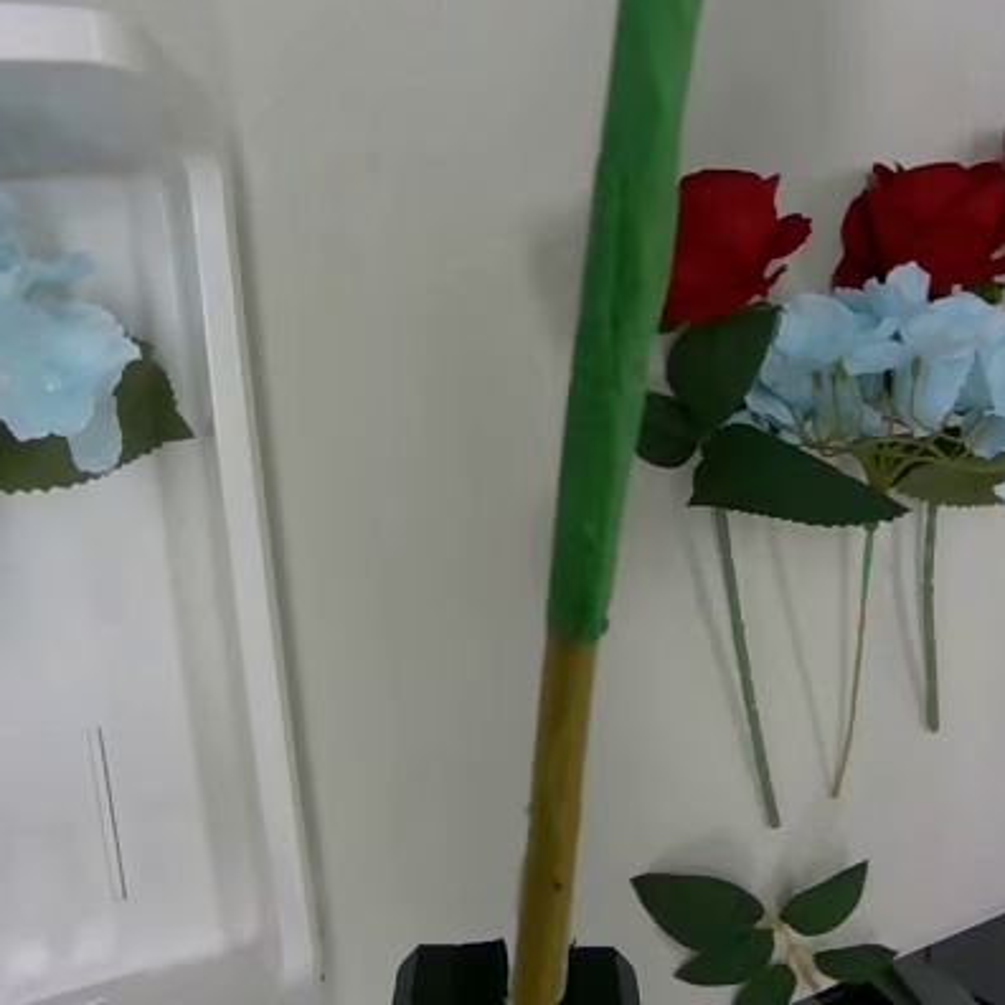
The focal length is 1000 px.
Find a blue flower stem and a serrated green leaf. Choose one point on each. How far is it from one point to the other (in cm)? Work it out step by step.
Blue flower stem: pixel (932, 620), depth: about 55.9 cm
Serrated green leaf: pixel (831, 902), depth: about 51.9 cm
Difference in the image plane: about 15.8 cm
Depth difference = 55.9 - 51.9 = 4.0 cm
Straight-line distance = sqrt(difference in the image plane^2 + depth difference^2) = sqrt(15.8^2 + 4.0^2) = 16.3 cm
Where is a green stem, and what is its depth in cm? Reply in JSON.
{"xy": [744, 683], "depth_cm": 51.3}
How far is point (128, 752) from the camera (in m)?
0.395
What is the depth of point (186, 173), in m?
0.353
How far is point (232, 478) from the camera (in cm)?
37.0
